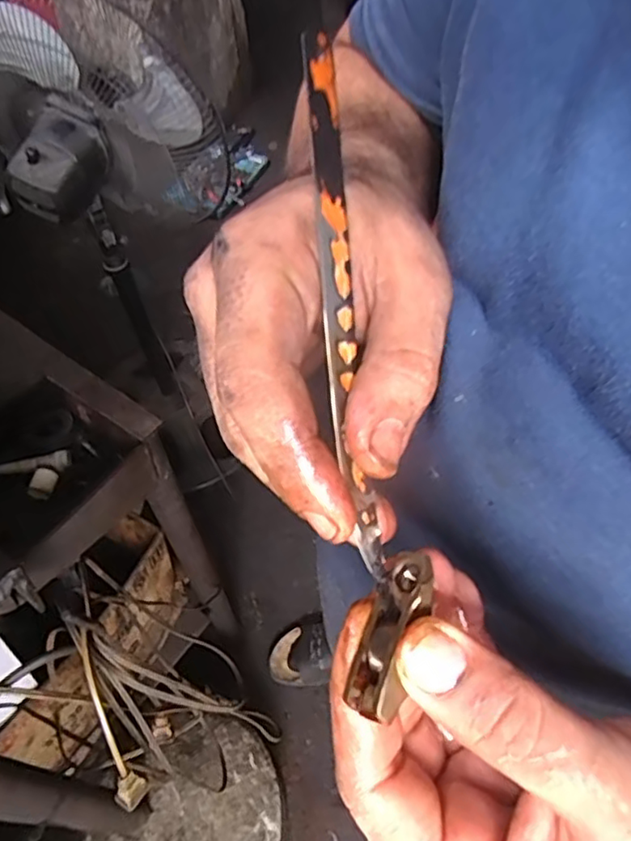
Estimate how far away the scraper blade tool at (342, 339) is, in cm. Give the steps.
Opposite edges: (312, 33), (366, 565)
Physical size across the view ≈ 14.9 cm
Size in pixels = √((366 − 312)² + (565 − 33)²) = 535 px
Focal length ≈ 610 px
Depth = focal length × physical size / size in pixels = 610 × 14.9 / 535 = 17.0 cm
